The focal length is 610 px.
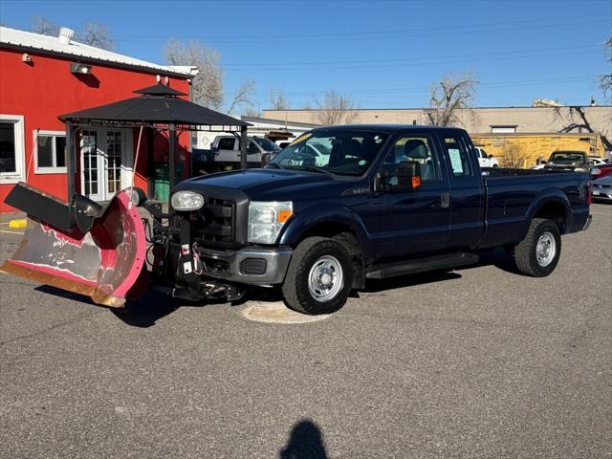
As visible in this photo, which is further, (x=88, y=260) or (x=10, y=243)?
(x=10, y=243)

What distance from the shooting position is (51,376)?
15.3 feet

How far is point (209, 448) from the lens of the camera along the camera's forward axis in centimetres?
362

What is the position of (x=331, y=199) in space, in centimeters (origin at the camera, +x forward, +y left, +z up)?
(628, -26, 31)

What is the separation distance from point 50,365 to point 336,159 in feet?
12.3

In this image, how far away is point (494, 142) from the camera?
1900 inches

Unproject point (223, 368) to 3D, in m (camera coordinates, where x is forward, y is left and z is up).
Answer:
(4.89, 0.66, -1.11)

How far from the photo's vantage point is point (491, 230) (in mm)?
7969

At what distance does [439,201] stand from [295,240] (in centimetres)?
215

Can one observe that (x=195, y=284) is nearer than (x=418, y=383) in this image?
No

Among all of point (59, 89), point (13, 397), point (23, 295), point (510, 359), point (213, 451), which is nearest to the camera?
point (213, 451)

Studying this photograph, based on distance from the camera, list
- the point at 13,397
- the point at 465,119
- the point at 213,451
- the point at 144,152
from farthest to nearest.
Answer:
the point at 465,119 > the point at 144,152 > the point at 13,397 > the point at 213,451

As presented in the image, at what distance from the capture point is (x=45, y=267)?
6223 mm

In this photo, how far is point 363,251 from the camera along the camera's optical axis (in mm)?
6629

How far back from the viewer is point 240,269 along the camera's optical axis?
231 inches

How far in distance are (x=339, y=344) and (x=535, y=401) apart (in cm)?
175

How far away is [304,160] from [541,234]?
3.78m

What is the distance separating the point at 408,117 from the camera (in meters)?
76.8

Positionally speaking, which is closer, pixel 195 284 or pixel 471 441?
pixel 471 441

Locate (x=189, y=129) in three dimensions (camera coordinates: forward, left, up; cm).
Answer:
(1617, 306, 263)

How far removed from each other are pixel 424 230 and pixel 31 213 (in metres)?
4.31

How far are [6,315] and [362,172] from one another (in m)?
3.99

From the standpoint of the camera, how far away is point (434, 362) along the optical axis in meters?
5.13
